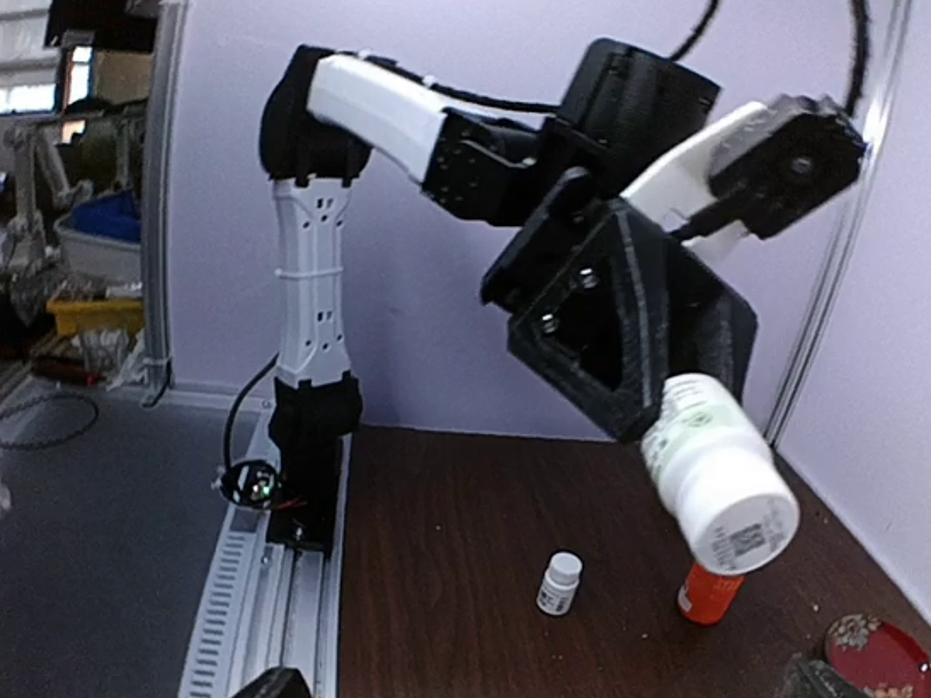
How wide does the hand have to open to take the white bottle at (717, 477), in cm? Format: JSON
=> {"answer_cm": 2.8}
Need depth of the orange bottle at (708, 593) from the camera. [cm] Format: JSON
=> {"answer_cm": 53.4}
What's the depth of the white bottle at (717, 477) in this frame, in cm? Format: JSON
=> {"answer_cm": 12.2}
